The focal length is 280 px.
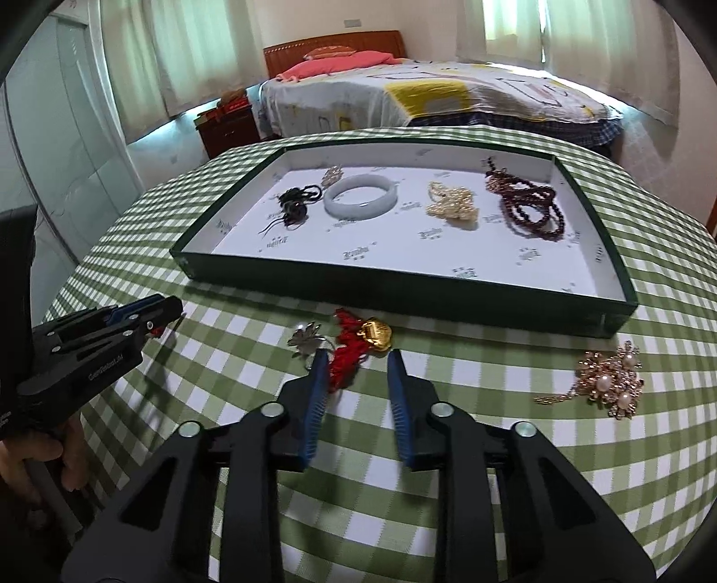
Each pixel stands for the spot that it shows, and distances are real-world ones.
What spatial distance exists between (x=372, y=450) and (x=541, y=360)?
10.1 cm

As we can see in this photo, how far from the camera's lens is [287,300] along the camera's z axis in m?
0.182

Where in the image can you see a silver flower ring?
(307, 339)

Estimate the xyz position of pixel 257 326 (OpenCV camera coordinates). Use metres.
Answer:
(-0.066, 0.024, 0.171)

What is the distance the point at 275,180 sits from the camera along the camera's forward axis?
31.3 centimetres

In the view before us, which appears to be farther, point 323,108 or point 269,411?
point 323,108

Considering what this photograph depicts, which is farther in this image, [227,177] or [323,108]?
[323,108]

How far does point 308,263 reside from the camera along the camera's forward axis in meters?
0.147

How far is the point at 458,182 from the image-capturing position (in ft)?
0.832

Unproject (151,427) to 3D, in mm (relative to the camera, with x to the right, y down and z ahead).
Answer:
(-134, 89, 124)

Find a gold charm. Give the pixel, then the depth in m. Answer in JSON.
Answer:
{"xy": [377, 334], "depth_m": 0.146}

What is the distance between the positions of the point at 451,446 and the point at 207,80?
8.616 feet

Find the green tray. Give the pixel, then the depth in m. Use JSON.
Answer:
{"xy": [381, 287], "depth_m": 0.145}

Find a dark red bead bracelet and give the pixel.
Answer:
[529,204]

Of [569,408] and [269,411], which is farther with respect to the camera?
[569,408]

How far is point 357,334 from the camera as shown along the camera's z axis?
5.74 inches

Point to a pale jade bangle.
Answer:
(361, 202)

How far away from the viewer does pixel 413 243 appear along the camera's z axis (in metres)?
0.199

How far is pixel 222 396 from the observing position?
13.8 centimetres

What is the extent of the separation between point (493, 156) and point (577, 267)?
15.7 cm

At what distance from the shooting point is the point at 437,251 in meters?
0.190

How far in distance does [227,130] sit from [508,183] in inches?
85.48
